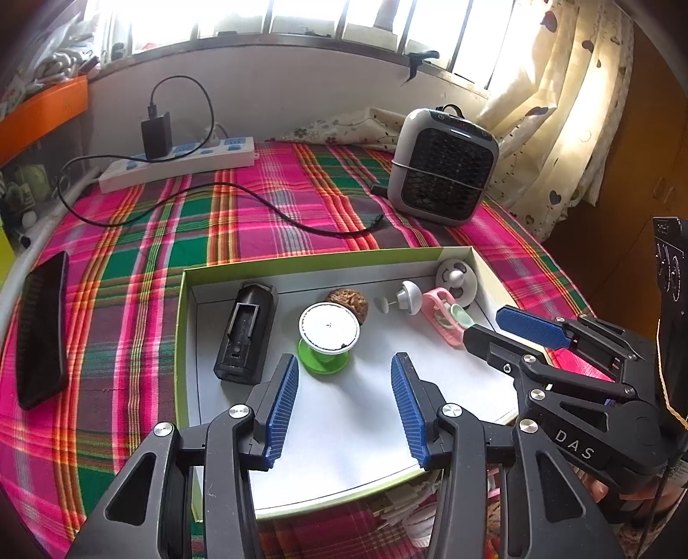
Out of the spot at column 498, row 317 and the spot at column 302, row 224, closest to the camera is the spot at column 498, row 317.
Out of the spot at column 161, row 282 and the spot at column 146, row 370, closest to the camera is the spot at column 146, row 370.
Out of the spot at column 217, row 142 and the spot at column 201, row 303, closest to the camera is the spot at column 201, row 303.
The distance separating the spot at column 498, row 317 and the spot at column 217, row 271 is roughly 19.6 centimetres.
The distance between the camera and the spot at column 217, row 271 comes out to 15.9 centimetres.
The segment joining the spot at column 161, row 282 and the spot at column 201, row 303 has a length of 4.9 centimetres.
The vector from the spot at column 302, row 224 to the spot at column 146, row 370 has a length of 19.3 centimetres.
